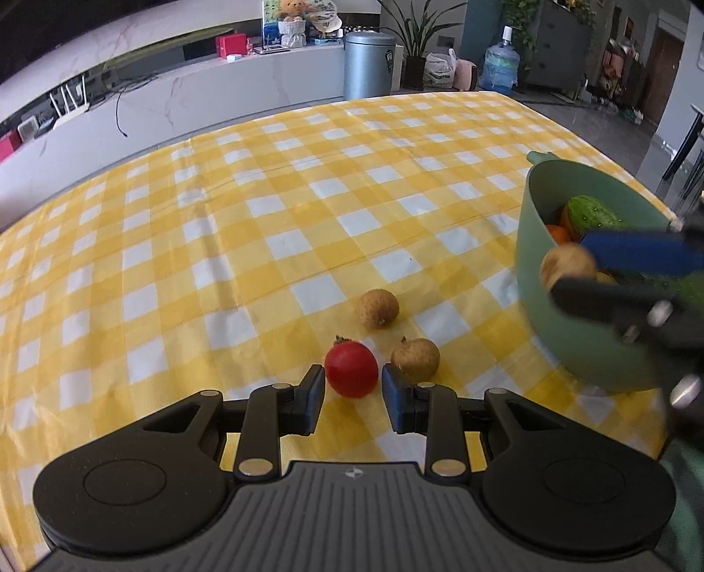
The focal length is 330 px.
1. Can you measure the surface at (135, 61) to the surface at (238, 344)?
approx 1805 mm
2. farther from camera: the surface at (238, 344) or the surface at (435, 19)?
I'd go with the surface at (435, 19).
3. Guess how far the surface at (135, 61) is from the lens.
I'd estimate 1057 mm.
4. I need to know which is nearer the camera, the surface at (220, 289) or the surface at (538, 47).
That would be the surface at (220, 289).
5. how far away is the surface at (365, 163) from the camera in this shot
Approximately 331 mm.
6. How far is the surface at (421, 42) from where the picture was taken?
Estimated at 1582 mm.
